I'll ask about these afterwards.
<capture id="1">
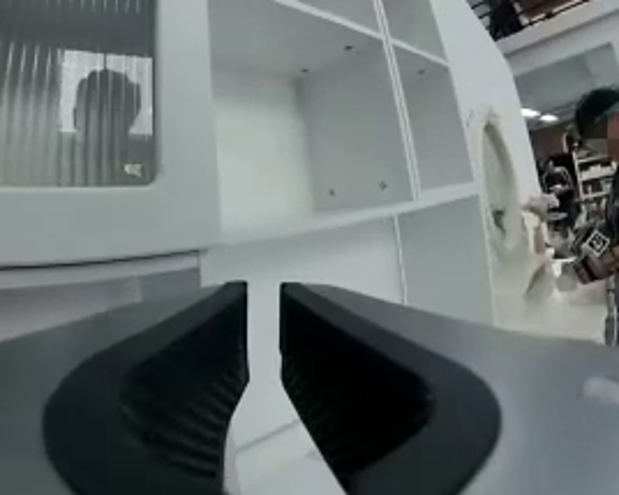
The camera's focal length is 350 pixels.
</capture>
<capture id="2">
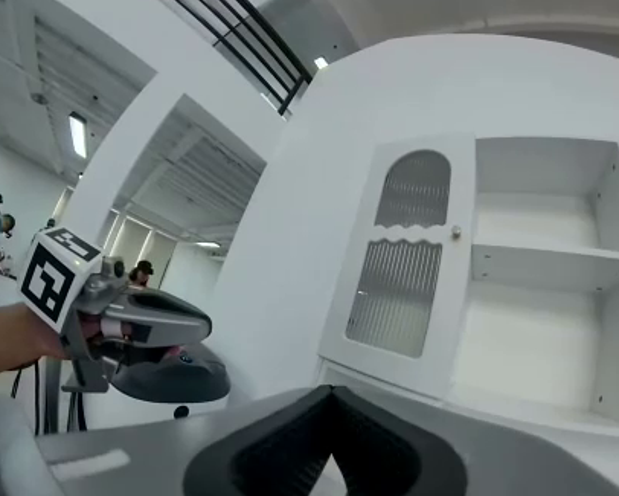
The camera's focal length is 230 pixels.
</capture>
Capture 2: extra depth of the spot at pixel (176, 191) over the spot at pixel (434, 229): 275.0 cm
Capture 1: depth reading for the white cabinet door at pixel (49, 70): 20.9 cm
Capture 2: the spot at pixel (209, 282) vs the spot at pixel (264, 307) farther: the spot at pixel (209, 282)
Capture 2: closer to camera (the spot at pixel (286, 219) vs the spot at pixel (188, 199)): the spot at pixel (286, 219)
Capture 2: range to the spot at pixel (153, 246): 603.8 cm
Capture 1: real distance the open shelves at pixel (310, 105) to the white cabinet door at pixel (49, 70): 57.2 cm
